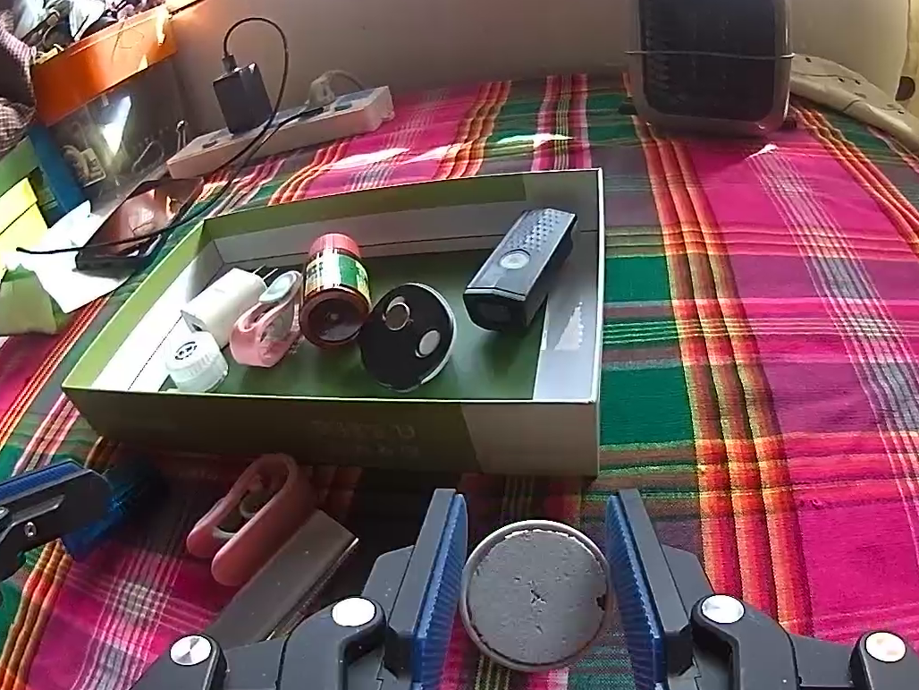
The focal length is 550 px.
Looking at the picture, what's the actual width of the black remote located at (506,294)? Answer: roughly 3cm
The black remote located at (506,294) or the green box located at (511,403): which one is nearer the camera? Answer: The green box is closer.
